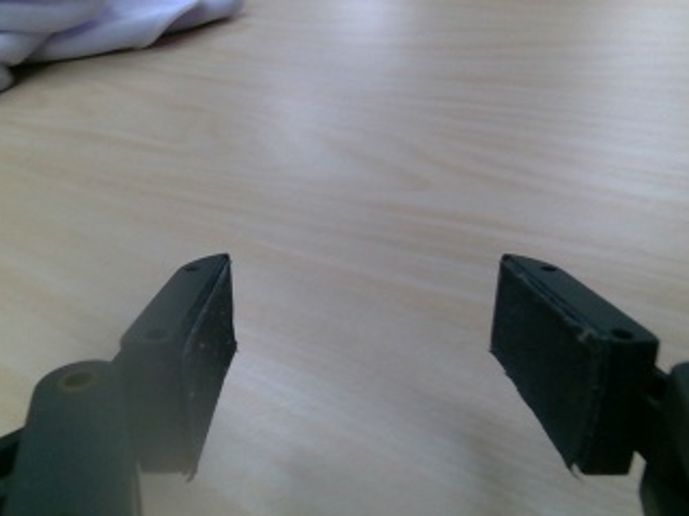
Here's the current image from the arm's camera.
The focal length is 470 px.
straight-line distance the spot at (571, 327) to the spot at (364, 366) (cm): 7.9
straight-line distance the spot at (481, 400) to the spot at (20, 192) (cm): 22.9
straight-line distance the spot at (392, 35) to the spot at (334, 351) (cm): 21.2
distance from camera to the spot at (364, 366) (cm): 14.4
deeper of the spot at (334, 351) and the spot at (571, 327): spot at (334, 351)
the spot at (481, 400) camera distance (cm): 13.3
